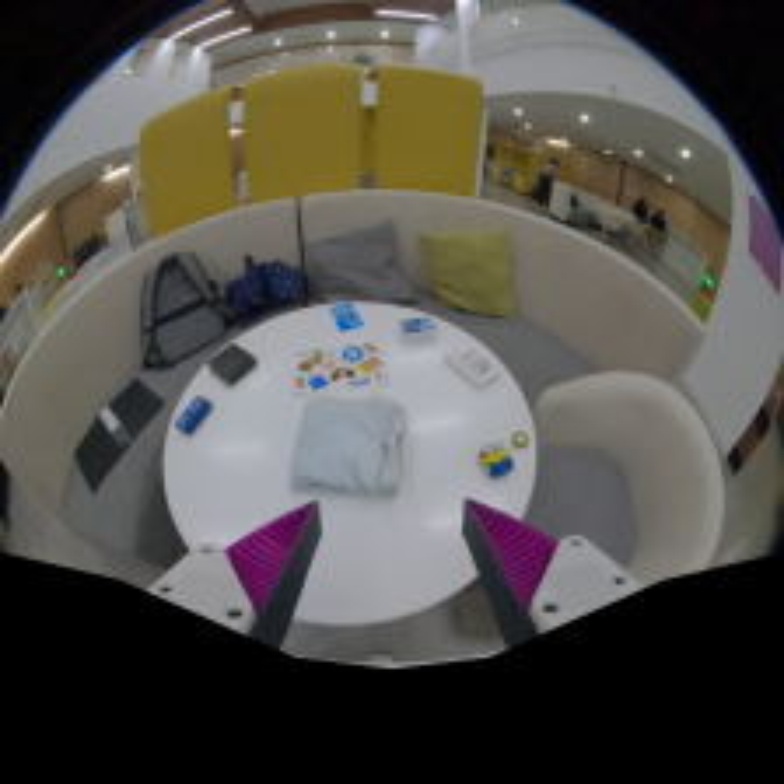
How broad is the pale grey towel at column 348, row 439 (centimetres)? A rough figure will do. 19 cm
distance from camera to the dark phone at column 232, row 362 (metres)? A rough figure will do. 0.68 m
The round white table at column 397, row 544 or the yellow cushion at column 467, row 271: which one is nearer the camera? the round white table
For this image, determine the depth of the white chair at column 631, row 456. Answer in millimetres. 700 mm
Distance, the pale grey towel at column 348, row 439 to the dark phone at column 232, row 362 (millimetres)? 371 mm
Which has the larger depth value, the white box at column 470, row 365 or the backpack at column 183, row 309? the backpack
